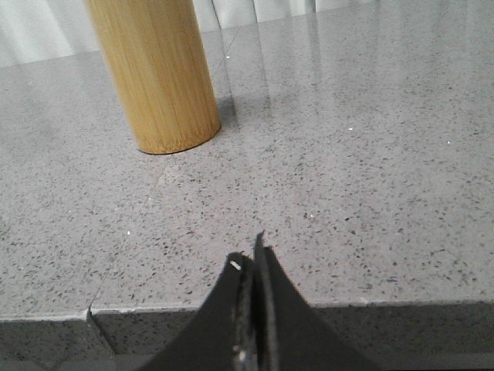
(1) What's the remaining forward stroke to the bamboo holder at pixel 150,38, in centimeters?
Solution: 19.3 cm
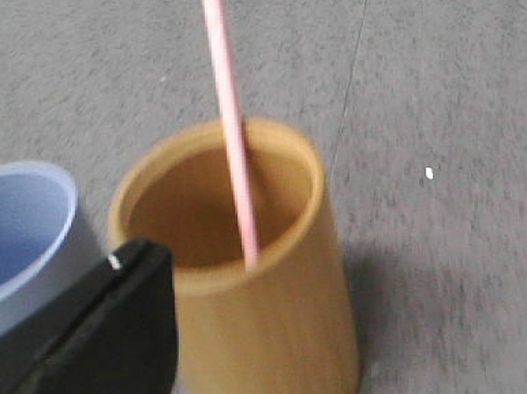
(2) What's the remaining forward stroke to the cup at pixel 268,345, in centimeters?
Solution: 10.4 cm
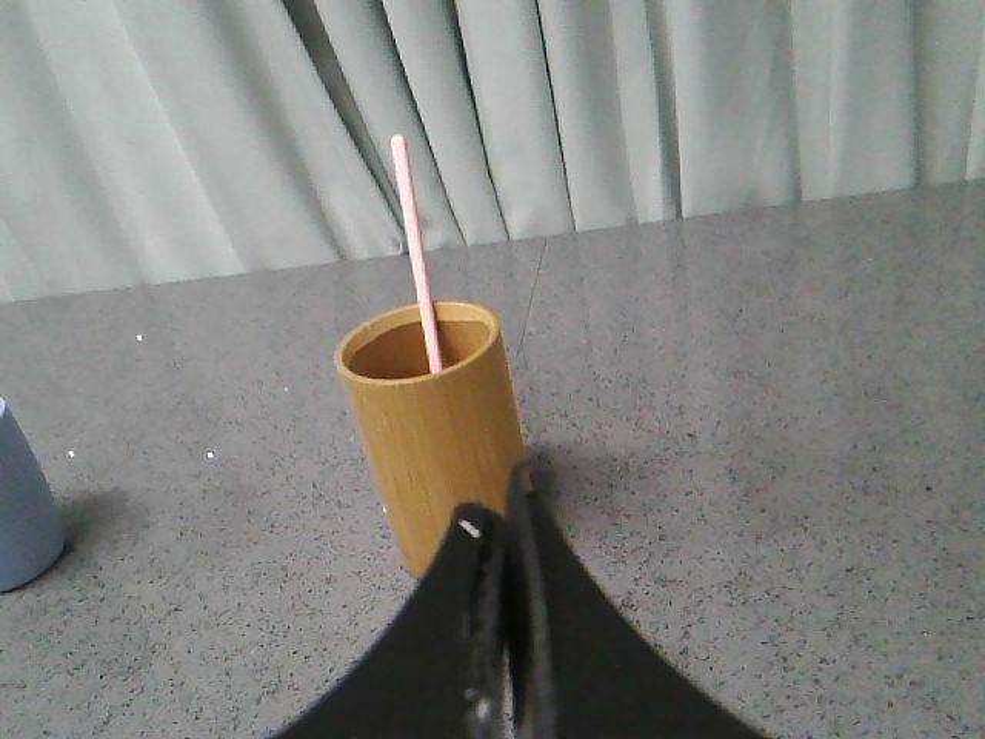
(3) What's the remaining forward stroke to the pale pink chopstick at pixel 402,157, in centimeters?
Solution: 30.2 cm
